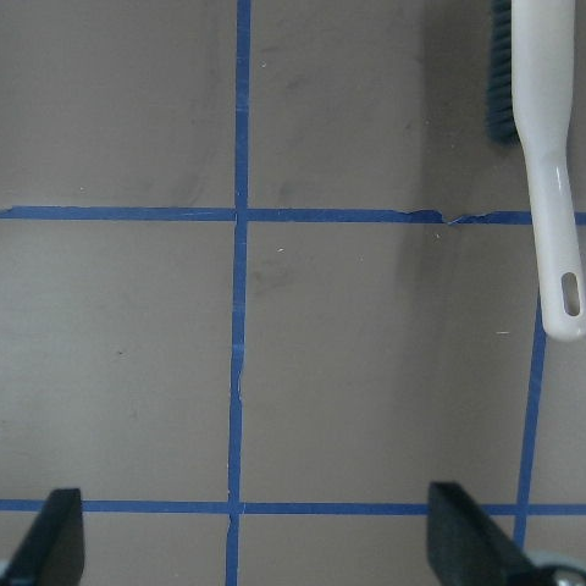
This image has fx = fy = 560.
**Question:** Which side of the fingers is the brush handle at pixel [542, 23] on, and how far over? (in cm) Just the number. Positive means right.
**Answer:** 20.1

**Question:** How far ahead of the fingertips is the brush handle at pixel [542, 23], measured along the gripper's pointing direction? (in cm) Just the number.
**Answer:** 21.9

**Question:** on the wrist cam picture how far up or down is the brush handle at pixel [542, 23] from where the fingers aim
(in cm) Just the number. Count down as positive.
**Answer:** -21.2

